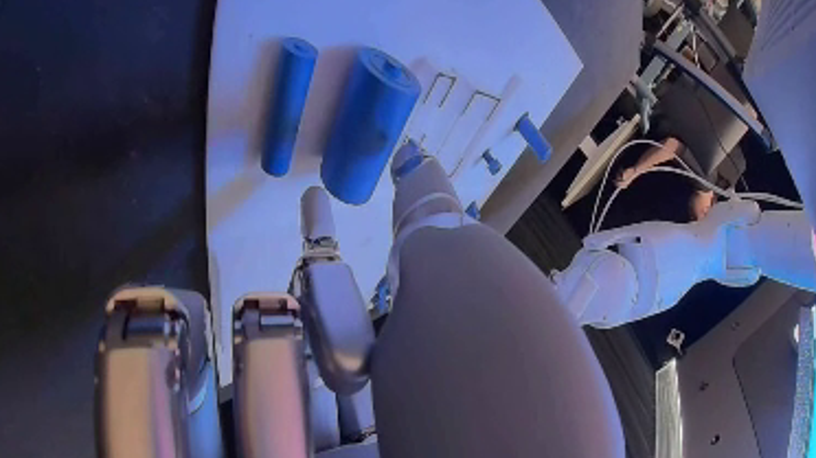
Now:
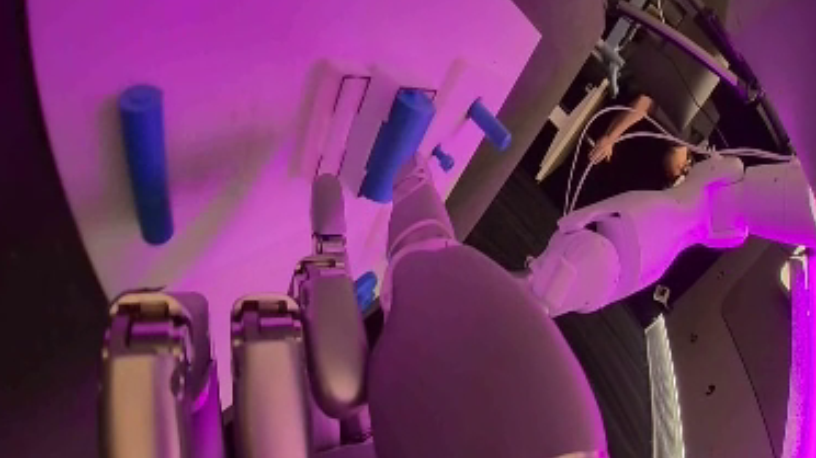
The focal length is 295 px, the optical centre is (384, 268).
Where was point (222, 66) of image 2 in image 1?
[353, 42]
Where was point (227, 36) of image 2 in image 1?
[362, 18]
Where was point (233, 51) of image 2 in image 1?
[363, 32]
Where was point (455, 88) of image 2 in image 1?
[510, 100]
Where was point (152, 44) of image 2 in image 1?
[310, 7]
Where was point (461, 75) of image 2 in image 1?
[516, 90]
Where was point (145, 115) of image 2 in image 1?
[304, 59]
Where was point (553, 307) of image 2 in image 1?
[574, 316]
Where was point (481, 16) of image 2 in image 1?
[537, 42]
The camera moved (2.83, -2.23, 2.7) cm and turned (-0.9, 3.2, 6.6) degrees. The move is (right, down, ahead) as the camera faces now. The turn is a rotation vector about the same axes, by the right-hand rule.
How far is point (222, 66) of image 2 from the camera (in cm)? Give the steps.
Same point in image 1: (353, 42)
Lens distortion: too large to triangulate
Depth by eye ≈ 8.7 cm
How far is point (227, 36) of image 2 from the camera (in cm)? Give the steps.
Same point in image 1: (362, 18)
Lens distortion: too large to triangulate
Depth by eye ≈ 8.0 cm
